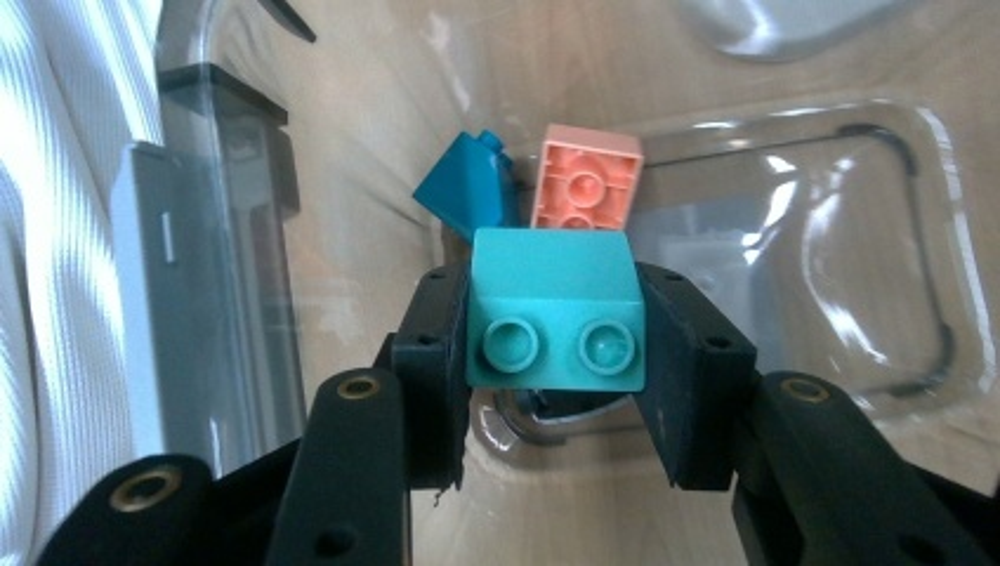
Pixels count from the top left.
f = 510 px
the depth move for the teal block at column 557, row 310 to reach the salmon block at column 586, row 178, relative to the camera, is farther
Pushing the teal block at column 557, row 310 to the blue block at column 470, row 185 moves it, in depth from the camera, farther
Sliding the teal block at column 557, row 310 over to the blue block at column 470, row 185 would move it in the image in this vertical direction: up.
